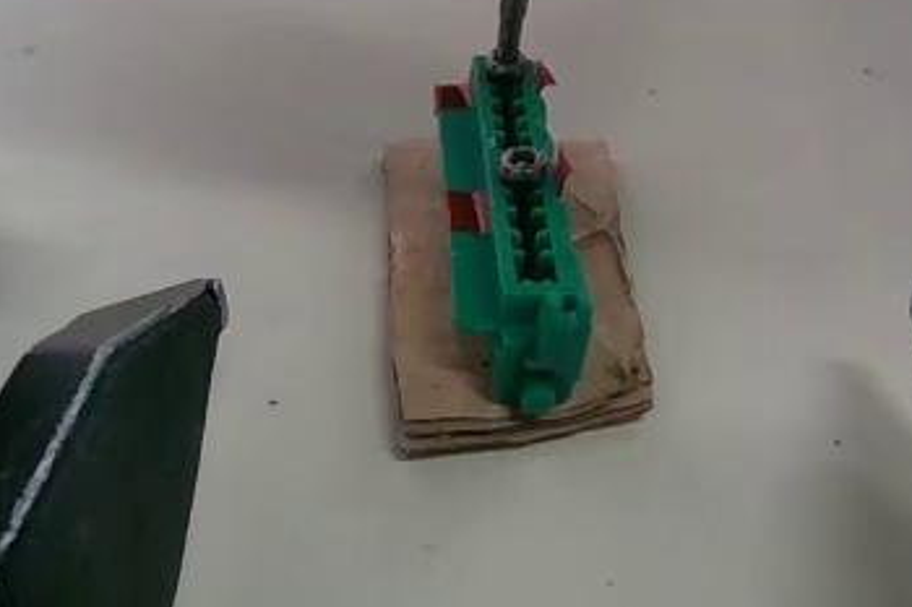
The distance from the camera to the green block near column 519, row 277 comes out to 10.3 cm.
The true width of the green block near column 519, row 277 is 1.3 cm.
